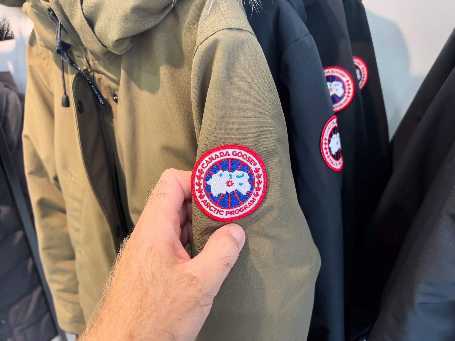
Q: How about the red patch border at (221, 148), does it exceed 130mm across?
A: no
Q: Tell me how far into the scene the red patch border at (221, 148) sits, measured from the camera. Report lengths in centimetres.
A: around 26.7cm
